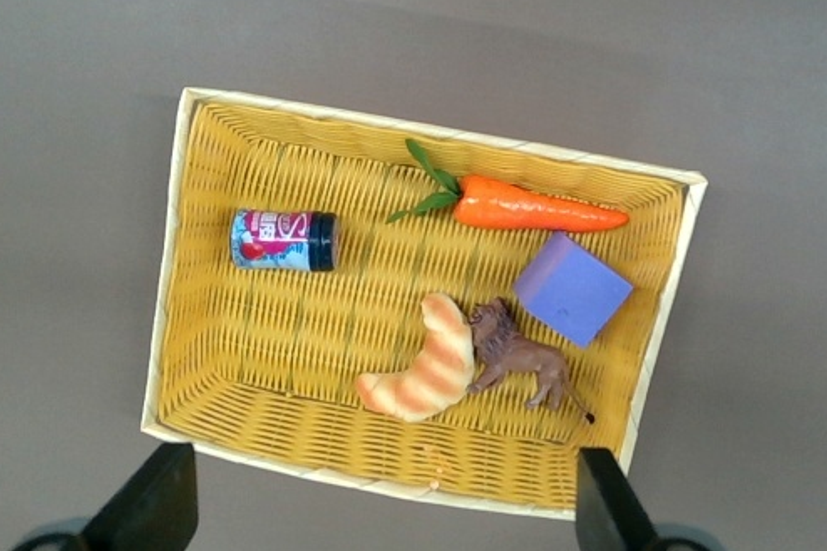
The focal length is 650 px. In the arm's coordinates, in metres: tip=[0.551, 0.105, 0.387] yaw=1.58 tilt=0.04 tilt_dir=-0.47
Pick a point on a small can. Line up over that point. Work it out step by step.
Small can: pixel (300, 240)
Going straight down, the gripper lands at: (426, 229)
Gap right in the picture: about -0.095 m
Gap up in the picture: about 0.000 m
Picture right, in the arm's axes = (cos(yaw), sin(yaw)) = (cos(1.58), sin(1.58)) = (-0.009, 1.000)
Picture up, in the arm's axes = (-sin(yaw), cos(yaw)) = (-1.000, -0.009)
Move = gap right * picture right + gap up * picture up = -0.095 * (-0.009, 1.000) + 0.000 * (-1.000, -0.009) = (0.001, -0.095) m
Goal = tip + move = (0.551, 0.105) + (0.001, -0.095) = (0.552, 0.010) m
Distance to move = sqrt(0.001^2 + (-0.095)^2) = 0.095 m
Lined up before moving (within 0.02 m)? 0.095 >= 0.02, so no
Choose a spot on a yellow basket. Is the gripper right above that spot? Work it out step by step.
Yellow basket: pixel (261, 352)
Going straight down, the gripper lands at: (426, 229)
Gap right in the picture: about -0.143 m
Gap up in the picture: about -0.107 m
Picture right, in the arm's axes = (cos(yaw), sin(yaw)) = (cos(1.58), sin(1.58)) = (-0.009, 1.000)
Picture up, in the arm's axes = (-sin(yaw), cos(yaw)) = (-1.000, -0.009)
Move = gap right * picture right + gap up * picture up = -0.143 * (-0.009, 1.000) + (-0.107) * (-1.000, -0.009) = (0.108, -0.142) m
Goal = tip + move = (0.551, 0.105) + (0.108, -0.142) = (0.659, -0.037) m
Distance to move = sqrt(0.108^2 + (-0.142)^2) = 0.178 m
Lined up (within 0.02 m)? 0.178 >= 0.02, so no
